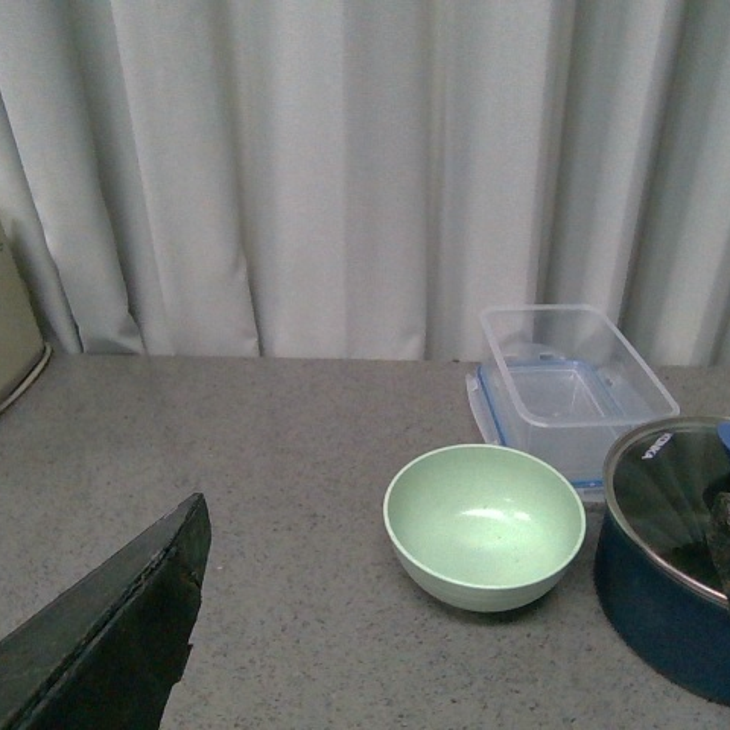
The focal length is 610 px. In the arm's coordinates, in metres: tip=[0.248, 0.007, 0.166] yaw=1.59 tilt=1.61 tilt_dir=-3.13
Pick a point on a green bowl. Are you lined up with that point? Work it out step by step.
Green bowl: at (484, 525)
Where the gripper would land if lowered straight down: below the image
Gap right in the image ≈ 0.051 m
Gap up in the image ≈ 0.277 m
Image right, in the arm's axes = (cos(yaw), sin(yaw)) = (cos(1.59), sin(1.59)) = (-0.019, 1.000)
Image up, in the arm's axes = (-sin(yaw), cos(yaw)) = (-1.000, -0.019)
Move = gap right × image right + gap up × image up = 0.051 × (-0.019, 1.000) + 0.277 × (-1.000, -0.019) = (-0.278, 0.046) m
New position = tip + move = (0.248, 0.007) + (-0.278, 0.046) = (-0.030, 0.053) m
Distance to move = √((-0.278)² + 0.046²) = 0.282 m
Lined up (within 0.02 m)? 0.282 ≥ 0.02, so no
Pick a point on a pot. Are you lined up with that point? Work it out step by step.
Pot: at (656, 578)
Where the gripper would land if lowered straight down: below the image
Gap right in the image ≈ 0.133 m
Gap up in the image ≈ 0.168 m
Image right, in the arm's axes = (cos(yaw), sin(yaw)) = (cos(1.59), sin(1.59)) = (-0.019, 1.000)
Image up, in the arm's axes = (-sin(yaw), cos(yaw)) = (-1.000, -0.019)
Move = gap right × image right + gap up × image up = 0.133 × (-0.019, 1.000) + 0.168 × (-1.000, -0.019) = (-0.171, 0.130) m
New position = tip + move = (0.248, 0.007) + (-0.171, 0.130) = (0.077, 0.137) m
Distance to move = √((-0.171)² + 0.130²) = 0.215 m
Lined up (within 0.02 m)? 0.215 ≥ 0.02, so no
